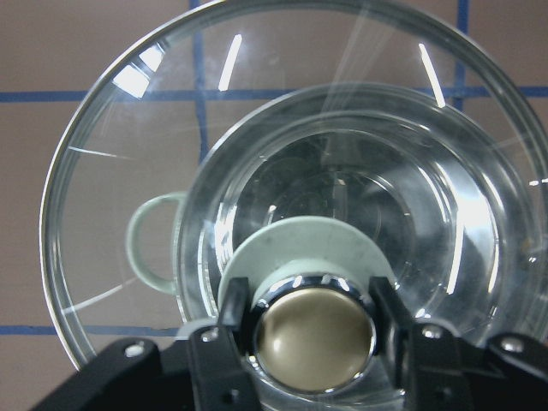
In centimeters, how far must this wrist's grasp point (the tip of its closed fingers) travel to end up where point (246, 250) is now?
3.2

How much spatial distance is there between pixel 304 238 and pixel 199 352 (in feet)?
0.23

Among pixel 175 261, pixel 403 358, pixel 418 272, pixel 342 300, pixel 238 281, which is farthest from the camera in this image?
pixel 418 272

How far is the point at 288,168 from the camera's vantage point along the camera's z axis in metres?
0.28

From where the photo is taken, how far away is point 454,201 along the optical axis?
254mm

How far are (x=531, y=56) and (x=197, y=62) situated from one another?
305mm

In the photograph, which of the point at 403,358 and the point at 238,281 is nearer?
the point at 403,358

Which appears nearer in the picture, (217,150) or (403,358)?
(403,358)

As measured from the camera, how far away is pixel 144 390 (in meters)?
0.09

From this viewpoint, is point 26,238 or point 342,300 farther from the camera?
point 26,238

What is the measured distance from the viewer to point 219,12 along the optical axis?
0.626 ft

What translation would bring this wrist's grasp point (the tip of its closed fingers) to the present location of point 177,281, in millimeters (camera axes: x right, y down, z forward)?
(-78, 11, 98)

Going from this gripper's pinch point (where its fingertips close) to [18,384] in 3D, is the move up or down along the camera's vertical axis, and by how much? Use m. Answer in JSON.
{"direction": "down", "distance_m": 0.155}

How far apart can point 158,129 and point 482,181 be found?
0.943 ft

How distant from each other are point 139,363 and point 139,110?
0.32 m

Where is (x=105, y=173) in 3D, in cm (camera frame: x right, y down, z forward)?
(-16.5, -2.9, 37.8)

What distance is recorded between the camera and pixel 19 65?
377 mm

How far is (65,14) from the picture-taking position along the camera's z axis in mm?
369

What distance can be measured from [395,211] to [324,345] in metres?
0.16

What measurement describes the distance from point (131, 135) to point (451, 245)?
11.42 inches

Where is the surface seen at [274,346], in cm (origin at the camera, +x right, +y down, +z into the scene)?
(-0.2, 4.6, 13.0)

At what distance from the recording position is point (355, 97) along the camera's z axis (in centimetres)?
23.3

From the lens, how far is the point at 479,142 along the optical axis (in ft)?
0.70

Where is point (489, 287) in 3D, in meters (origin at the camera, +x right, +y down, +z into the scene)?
(0.124, 0.050, 0.238)

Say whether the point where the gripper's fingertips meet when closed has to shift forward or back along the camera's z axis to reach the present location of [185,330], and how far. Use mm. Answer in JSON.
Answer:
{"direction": "back", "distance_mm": 44}

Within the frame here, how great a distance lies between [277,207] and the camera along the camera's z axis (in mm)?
291

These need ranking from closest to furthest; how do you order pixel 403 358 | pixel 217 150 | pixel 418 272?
pixel 403 358 → pixel 217 150 → pixel 418 272
